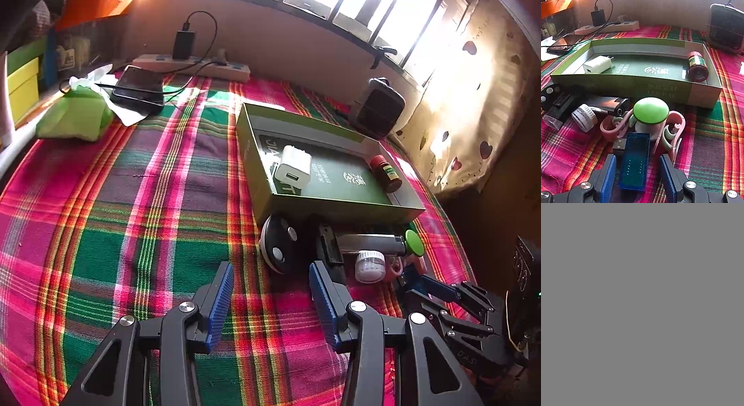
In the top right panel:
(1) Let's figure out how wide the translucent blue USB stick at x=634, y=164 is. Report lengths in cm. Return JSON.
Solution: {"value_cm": 2.2}
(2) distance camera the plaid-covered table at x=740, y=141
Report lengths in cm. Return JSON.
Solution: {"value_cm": 13.3}
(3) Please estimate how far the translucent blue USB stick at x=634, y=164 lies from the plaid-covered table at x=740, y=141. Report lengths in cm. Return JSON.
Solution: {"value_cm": 12.6}
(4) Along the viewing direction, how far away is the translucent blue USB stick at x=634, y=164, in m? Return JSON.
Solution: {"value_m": 0.116}
